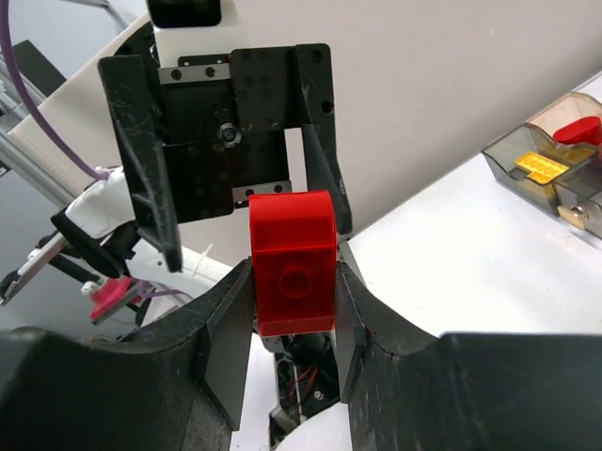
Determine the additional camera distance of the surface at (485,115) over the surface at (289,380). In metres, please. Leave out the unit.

0.166

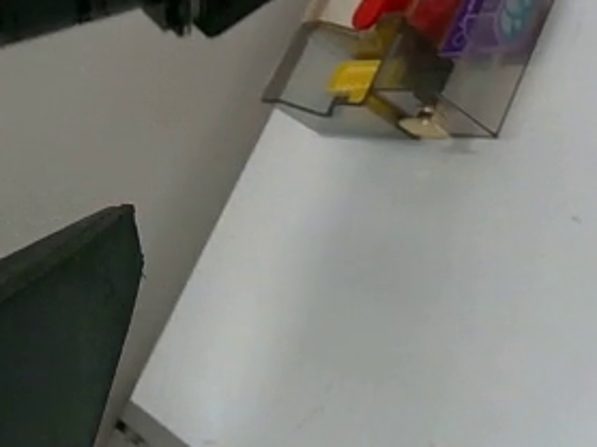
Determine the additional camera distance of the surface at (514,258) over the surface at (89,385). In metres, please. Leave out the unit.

0.383

